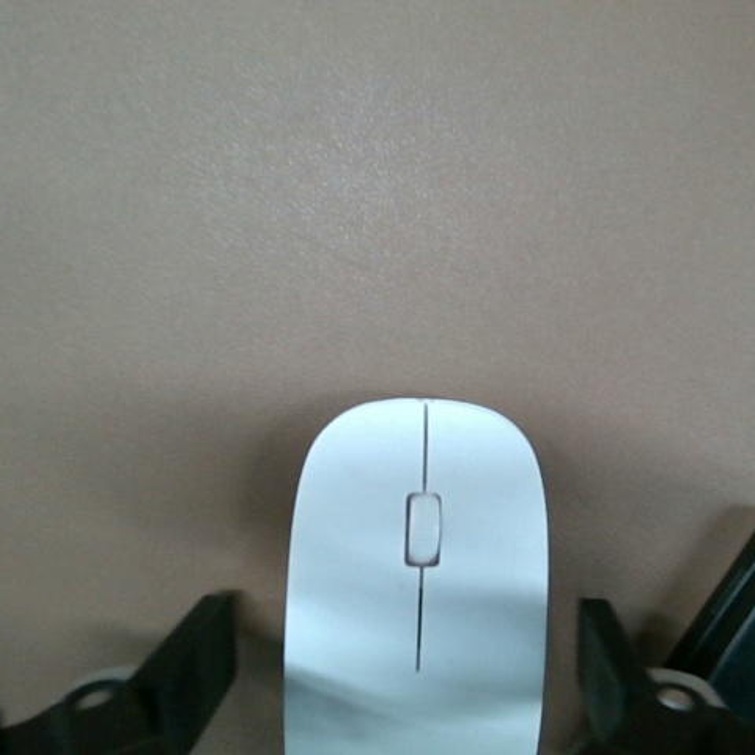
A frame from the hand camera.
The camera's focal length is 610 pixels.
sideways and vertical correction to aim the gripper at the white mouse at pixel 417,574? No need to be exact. right by 4 millimetres; up by 23 millimetres
